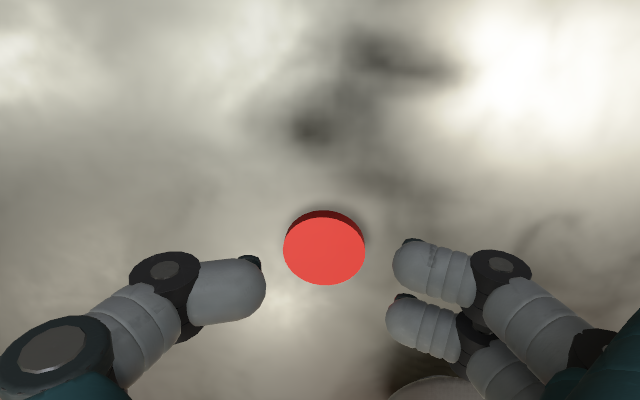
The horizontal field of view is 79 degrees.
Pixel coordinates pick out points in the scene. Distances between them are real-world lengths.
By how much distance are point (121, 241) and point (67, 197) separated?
0.043 m

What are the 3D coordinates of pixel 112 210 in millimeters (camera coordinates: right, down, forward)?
(-134, 7, 250)

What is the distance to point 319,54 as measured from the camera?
0.650 feet

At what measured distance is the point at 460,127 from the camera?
211mm

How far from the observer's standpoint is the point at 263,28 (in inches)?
7.64

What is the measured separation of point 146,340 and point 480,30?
19.2 cm

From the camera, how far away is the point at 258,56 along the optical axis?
0.200 metres

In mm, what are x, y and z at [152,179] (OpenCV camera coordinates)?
(-103, -13, 238)

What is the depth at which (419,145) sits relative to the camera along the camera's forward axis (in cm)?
21.7

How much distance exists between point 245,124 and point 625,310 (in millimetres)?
278

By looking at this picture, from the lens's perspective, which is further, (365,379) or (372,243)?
(365,379)

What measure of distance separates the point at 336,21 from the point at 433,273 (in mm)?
137

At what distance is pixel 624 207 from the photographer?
0.227 meters

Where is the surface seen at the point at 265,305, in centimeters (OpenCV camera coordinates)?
(-3.9, 7.6, 28.0)

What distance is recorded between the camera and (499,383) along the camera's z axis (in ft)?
0.342

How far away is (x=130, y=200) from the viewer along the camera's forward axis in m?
0.246

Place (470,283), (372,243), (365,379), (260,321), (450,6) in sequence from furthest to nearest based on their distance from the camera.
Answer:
(365,379) → (260,321) → (372,243) → (450,6) → (470,283)

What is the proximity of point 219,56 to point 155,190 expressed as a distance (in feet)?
0.308

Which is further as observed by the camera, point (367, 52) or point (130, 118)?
point (130, 118)

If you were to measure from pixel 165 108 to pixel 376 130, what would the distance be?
0.118m

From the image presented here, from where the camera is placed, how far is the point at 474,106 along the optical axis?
20.5 centimetres

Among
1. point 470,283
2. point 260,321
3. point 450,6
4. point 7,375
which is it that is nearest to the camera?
point 7,375

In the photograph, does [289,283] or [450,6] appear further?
[289,283]
